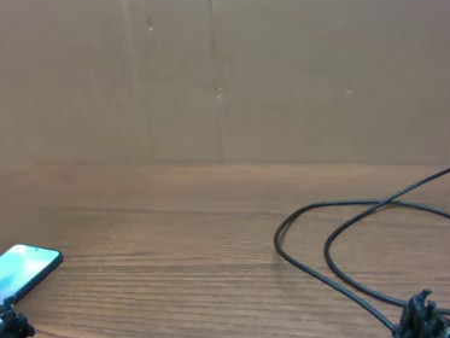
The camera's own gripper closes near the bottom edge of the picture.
The side offset from the fingertips to the phone located at (x=15, y=272) works out to 0.212 m left.
Along the gripper's pointing direction, the phone located at (x=15, y=272) lies ahead of the fingertips by 0.268 m.
